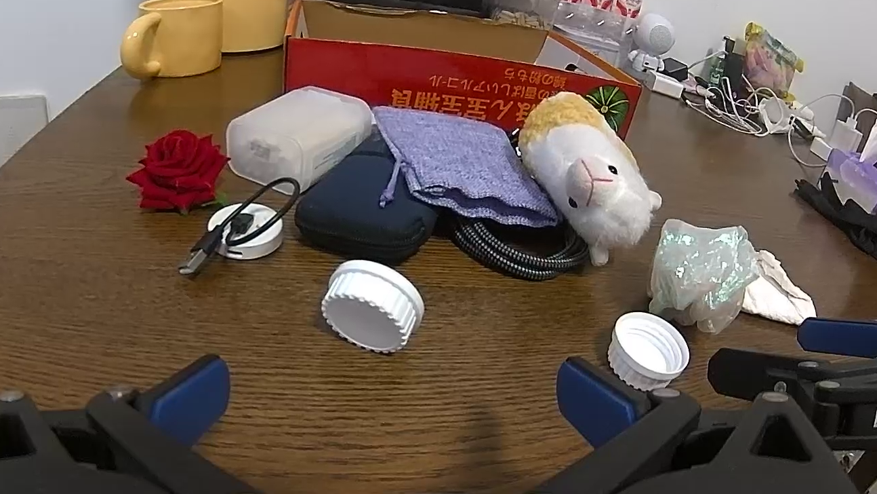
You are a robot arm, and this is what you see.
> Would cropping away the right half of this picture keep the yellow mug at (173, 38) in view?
yes
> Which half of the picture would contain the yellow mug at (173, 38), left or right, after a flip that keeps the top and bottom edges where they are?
right
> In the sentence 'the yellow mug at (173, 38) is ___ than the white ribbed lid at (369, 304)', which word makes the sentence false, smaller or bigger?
smaller
